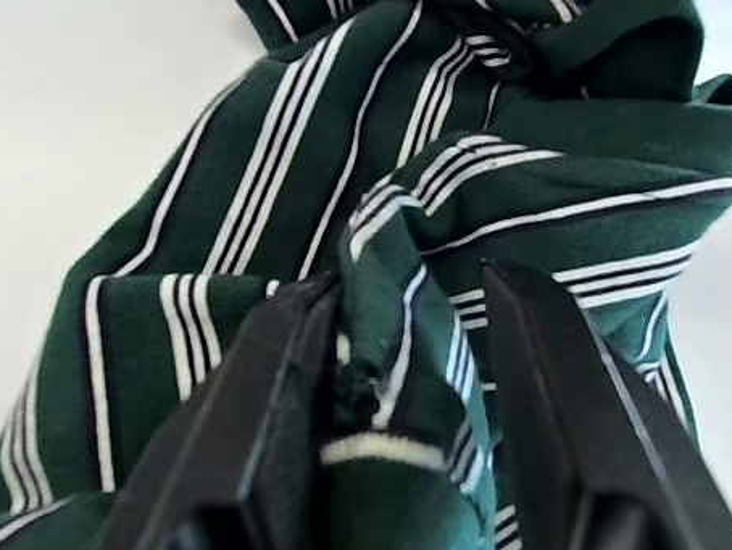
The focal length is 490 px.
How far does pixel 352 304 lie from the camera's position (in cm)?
8.9

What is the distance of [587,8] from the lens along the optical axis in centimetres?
11.2

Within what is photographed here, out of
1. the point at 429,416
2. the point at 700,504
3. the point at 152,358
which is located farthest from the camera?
the point at 152,358

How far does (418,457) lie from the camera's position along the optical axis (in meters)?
0.073

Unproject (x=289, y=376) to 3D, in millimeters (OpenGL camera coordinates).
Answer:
(-10, -14, -68)

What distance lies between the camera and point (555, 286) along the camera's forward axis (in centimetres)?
7.9

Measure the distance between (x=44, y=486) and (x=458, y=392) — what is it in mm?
86

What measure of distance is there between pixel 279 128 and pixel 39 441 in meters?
0.088

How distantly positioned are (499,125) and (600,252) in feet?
0.131

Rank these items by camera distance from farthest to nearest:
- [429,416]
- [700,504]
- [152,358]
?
[152,358], [429,416], [700,504]

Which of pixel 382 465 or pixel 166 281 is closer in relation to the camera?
pixel 382 465

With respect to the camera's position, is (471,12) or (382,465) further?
(471,12)

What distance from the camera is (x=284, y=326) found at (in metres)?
0.075

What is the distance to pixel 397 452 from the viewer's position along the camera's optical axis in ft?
0.238

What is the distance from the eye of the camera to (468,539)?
0.072 m

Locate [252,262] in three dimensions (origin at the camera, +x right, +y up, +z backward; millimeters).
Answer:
(-28, 3, -121)

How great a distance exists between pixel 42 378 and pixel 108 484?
2.9 centimetres

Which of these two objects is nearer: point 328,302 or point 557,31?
point 328,302

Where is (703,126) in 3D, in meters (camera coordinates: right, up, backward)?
(0.069, 0.031, -0.099)

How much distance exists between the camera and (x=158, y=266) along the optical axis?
119mm

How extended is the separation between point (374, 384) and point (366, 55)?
0.302 ft

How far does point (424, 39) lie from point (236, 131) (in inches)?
2.27

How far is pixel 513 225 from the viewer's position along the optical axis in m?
0.102
